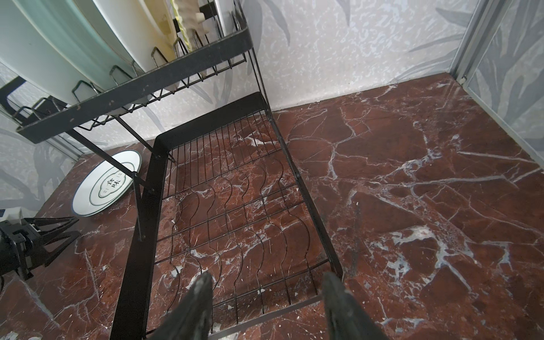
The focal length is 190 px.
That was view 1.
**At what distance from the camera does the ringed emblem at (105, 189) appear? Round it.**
About 0.52 meters

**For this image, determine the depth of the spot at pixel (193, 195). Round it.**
About 0.43 meters

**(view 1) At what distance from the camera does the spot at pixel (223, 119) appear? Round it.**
About 0.50 meters

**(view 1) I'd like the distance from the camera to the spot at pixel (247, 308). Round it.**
About 0.27 meters

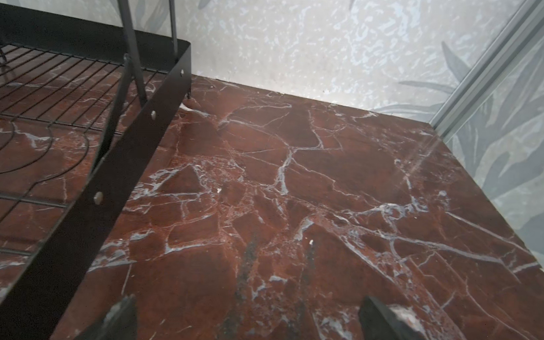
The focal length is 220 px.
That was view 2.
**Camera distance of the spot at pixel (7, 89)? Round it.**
About 0.26 meters

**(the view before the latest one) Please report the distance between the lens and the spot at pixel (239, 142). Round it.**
About 0.48 meters

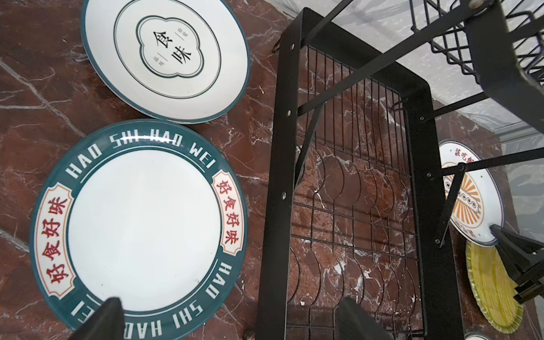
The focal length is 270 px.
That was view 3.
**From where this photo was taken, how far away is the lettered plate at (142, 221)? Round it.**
About 0.26 meters

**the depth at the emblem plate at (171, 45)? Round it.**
About 0.32 meters

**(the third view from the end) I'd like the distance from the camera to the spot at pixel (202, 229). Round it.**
About 0.37 meters

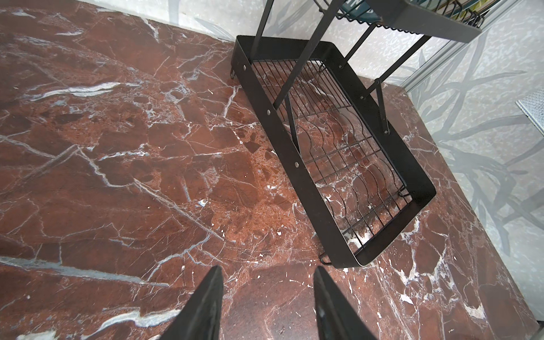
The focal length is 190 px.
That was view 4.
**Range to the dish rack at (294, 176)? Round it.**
About 0.30 meters

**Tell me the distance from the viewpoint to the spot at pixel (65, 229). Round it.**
About 0.21 meters

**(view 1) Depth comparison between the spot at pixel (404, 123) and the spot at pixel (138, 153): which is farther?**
The spot at pixel (138, 153)

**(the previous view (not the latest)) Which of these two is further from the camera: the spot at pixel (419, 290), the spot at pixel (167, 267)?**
The spot at pixel (419, 290)

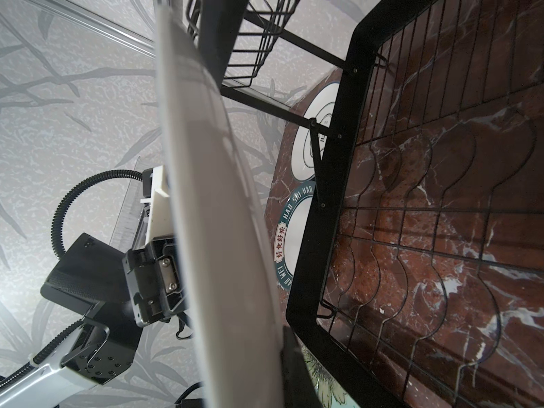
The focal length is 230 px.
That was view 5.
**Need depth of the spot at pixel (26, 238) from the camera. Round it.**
About 0.58 meters

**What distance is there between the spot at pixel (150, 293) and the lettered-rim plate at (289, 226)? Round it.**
About 0.35 meters

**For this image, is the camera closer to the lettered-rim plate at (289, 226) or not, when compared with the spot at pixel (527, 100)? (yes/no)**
No

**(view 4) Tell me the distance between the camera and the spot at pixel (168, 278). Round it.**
About 0.22 meters

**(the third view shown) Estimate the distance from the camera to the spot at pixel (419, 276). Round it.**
About 0.45 meters

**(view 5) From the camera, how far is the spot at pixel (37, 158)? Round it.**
About 0.59 meters

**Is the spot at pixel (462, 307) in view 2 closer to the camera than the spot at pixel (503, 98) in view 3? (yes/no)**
No

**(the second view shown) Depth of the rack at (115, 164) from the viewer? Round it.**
About 0.15 meters

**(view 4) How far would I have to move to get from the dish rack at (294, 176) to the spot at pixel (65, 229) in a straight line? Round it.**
About 0.28 meters

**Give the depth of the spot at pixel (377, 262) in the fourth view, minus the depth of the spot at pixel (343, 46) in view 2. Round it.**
-0.06 meters

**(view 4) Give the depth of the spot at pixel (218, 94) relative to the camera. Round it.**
About 0.37 meters

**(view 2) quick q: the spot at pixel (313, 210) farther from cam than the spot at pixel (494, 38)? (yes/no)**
No

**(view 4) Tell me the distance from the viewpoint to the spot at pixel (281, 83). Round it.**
About 0.45 meters

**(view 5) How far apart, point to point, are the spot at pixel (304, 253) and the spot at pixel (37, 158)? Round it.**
About 0.73 meters

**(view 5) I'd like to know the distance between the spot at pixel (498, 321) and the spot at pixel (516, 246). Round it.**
About 0.05 meters

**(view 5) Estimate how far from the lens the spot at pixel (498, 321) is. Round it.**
About 0.18 meters

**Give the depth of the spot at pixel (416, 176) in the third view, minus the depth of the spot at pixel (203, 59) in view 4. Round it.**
0.10 meters

